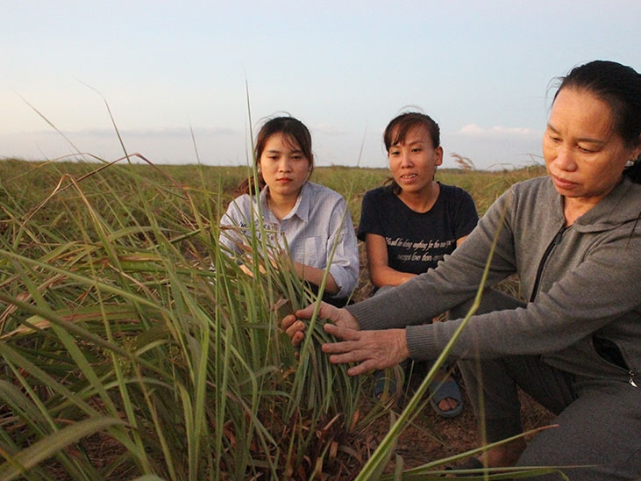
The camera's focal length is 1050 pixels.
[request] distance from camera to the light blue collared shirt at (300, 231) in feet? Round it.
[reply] 9 ft.
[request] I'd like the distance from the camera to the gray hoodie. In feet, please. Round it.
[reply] 6 ft.
